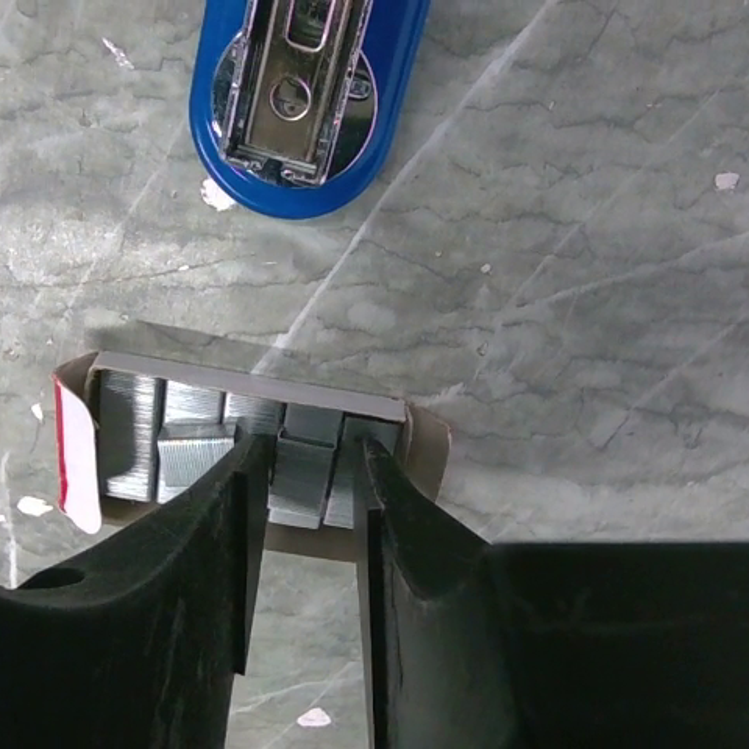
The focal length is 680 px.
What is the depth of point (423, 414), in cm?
15.2
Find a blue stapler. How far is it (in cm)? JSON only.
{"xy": [306, 61], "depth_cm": 9.0}
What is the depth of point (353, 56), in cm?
9.0
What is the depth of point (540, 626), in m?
0.033
